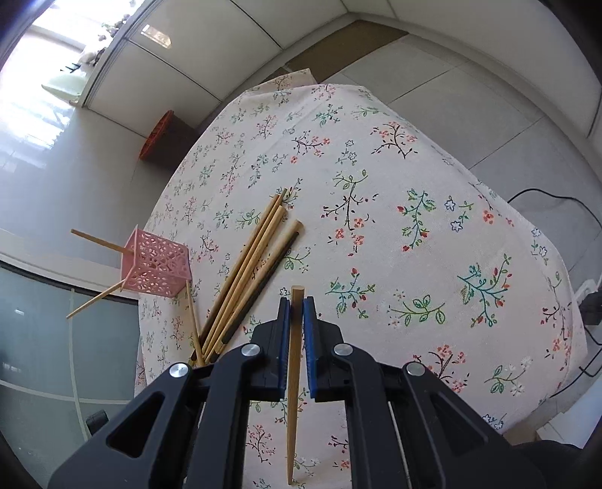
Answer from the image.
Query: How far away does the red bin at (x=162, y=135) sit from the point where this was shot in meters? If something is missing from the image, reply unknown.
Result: The red bin at (x=162, y=135) sits about 0.746 metres away.
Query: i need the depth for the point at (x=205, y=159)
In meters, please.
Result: That's 0.404 metres.
